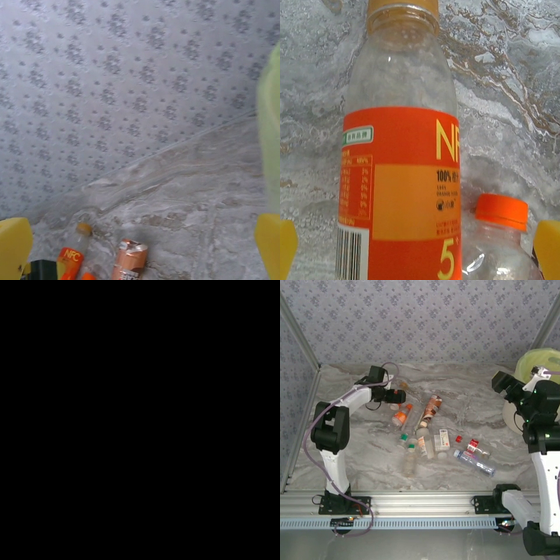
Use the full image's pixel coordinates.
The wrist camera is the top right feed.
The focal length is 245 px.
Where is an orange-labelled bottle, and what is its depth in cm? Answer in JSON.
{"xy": [402, 199], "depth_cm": 9.2}
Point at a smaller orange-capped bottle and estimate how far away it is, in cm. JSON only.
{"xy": [500, 217], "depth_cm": 14.0}
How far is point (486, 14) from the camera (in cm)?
18.1
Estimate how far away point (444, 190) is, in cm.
9.9
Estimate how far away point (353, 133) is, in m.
0.10
